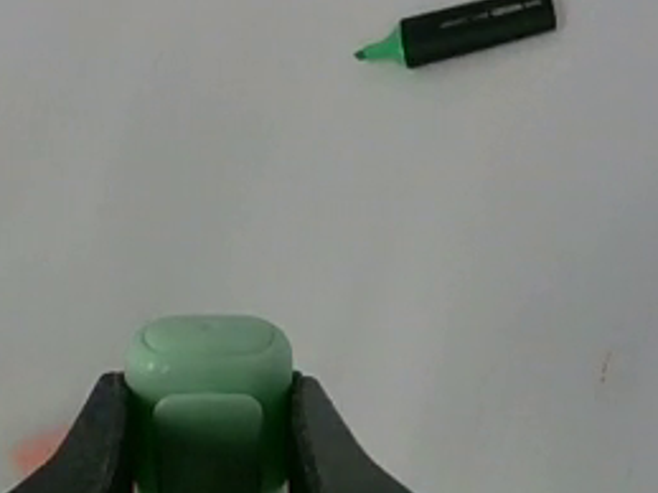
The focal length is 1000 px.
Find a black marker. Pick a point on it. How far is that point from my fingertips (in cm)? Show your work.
Where the fingertips would meet: at (213, 403), depth ≈ 14.9 cm
Black marker: at (443, 34), depth ≈ 48.7 cm
Forward = object depth - fingertip depth = 48.7 - 14.9 = 33.8 cm
Right of the fingertips ≈ 10.8 cm
Down from the fingertips ≈ -13.3 cm
Total distance = √(forward² + right² + down²) = √(33.8² + 10.8² + (-13.3)²) = 37.9 cm
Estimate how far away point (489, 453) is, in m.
0.42
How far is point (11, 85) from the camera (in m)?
0.64
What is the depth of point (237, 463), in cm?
13.3
